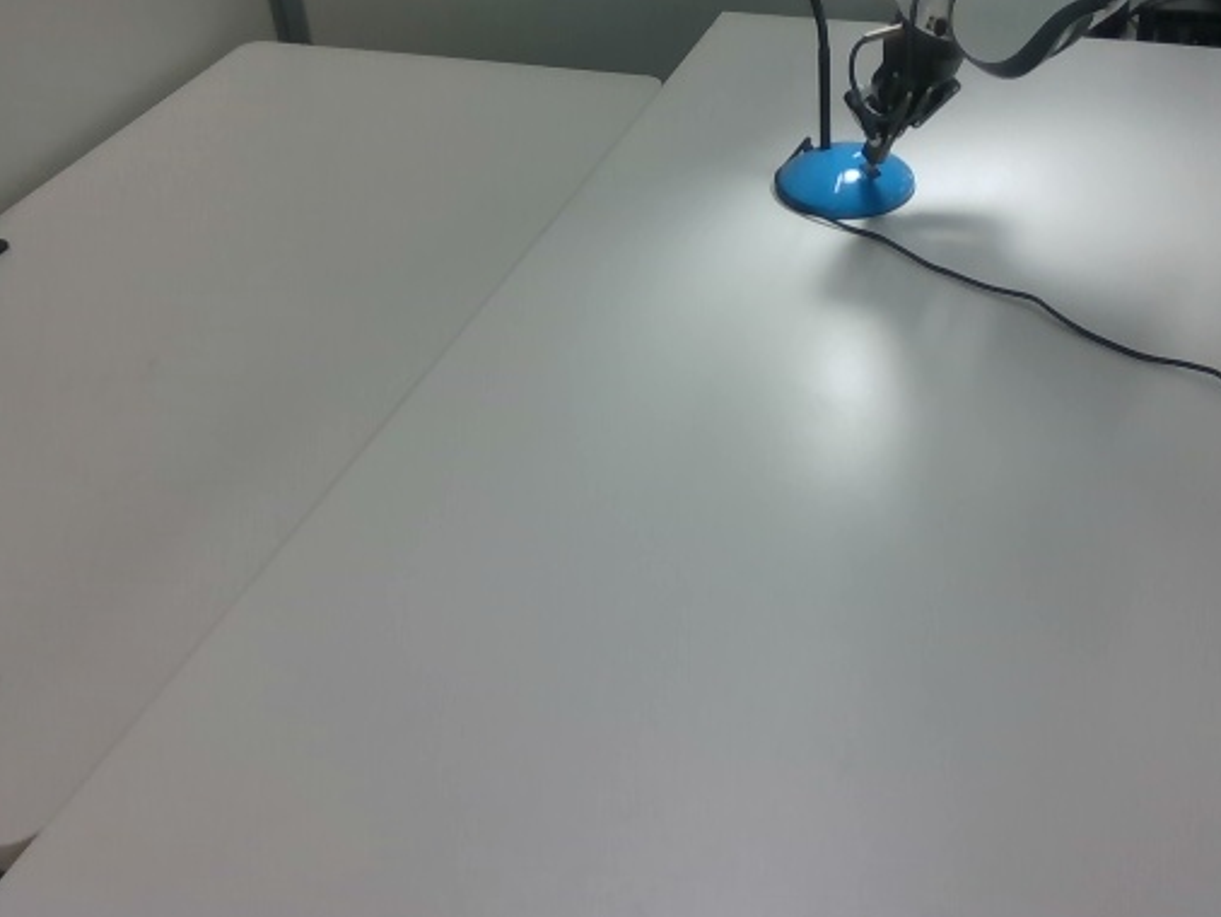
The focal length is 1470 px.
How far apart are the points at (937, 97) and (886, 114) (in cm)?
5.7
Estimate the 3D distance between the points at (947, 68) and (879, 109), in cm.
9.4
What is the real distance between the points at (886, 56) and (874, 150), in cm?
11.9
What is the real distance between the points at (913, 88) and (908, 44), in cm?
6.8
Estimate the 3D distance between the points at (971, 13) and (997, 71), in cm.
5.5
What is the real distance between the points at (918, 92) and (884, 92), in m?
0.046
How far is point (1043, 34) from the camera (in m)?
1.124
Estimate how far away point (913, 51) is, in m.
1.315
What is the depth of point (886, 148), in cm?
144.1
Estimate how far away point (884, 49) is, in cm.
134.4
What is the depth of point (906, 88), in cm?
136.4
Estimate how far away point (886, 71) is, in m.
1.347
